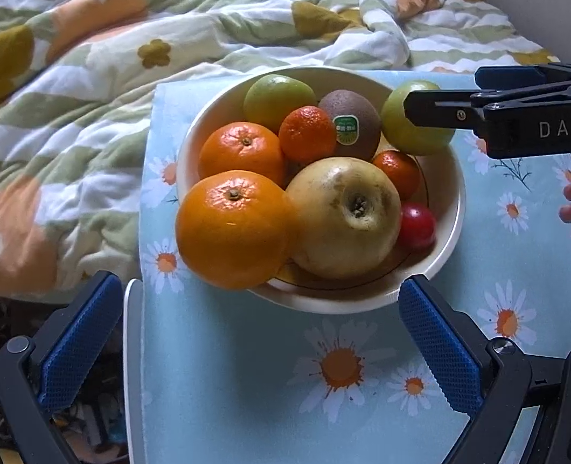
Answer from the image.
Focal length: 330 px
Now determine: the large orange at pixel (232, 228) or the yellow pear-like fruit at pixel (343, 217), which is farther from the camera?
yellow pear-like fruit
How far are the yellow pear-like fruit at pixel (343, 217) and the large orange at pixel (232, 228) from each other, in cm? Leave out the unit.
5.7
How far would I have to move to get from pixel (348, 228) to pixel (257, 385) in a straight line, in cm? Leave out the unit.
10.7
Which is the more faraway one, pixel (403, 202) or pixel (394, 287)?
pixel (403, 202)
Estimate the distance from the camera to pixel (257, 385). (Unit: cm) Leave out the unit.
18.5
Can you tell if pixel (331, 172) is more than 24 centimetres away from the camera? Yes or no?
No
Need to know the nearer one: pixel (271, 399) or pixel (32, 25).
pixel (271, 399)
